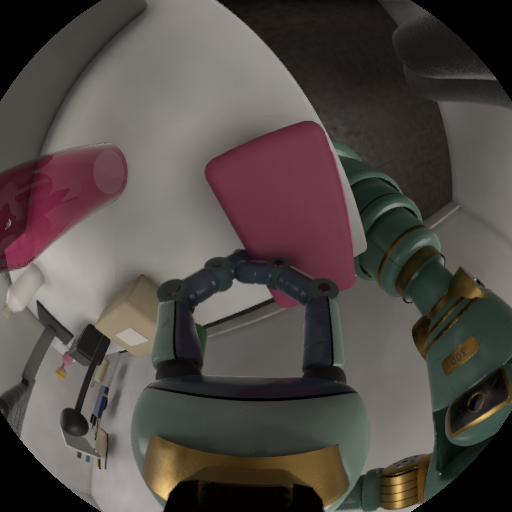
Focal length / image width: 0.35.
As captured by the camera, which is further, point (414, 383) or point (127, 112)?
point (414, 383)

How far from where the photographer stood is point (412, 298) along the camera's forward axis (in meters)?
0.23

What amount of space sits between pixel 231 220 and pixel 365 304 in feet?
3.56

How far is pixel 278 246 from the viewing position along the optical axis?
0.08 m

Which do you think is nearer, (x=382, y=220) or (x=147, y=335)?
(x=147, y=335)

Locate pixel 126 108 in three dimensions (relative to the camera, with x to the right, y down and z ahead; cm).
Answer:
(-11.0, -12.6, 8.8)

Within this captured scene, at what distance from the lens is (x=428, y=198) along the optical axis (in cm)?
82.6

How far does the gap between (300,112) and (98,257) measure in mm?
270

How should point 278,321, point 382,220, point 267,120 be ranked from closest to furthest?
point 267,120, point 382,220, point 278,321

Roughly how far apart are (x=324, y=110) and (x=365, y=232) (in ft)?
2.34

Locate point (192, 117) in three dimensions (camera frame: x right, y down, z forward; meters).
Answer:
(-0.048, -0.106, 0.103)

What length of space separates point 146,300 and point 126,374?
2677 mm

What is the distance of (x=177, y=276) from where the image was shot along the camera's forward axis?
0.617 feet

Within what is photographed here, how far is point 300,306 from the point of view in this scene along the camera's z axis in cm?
117.0

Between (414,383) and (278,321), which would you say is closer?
(414,383)

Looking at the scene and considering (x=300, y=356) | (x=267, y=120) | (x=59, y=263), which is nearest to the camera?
(x=267, y=120)

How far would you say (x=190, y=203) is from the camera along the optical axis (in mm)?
143

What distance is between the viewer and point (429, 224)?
0.87 metres

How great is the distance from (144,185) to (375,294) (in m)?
1.15

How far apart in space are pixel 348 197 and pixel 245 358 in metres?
1.21

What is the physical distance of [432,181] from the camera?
752mm

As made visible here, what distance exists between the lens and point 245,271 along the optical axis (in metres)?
0.07

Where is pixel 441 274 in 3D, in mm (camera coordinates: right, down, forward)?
(302, 30, 180)
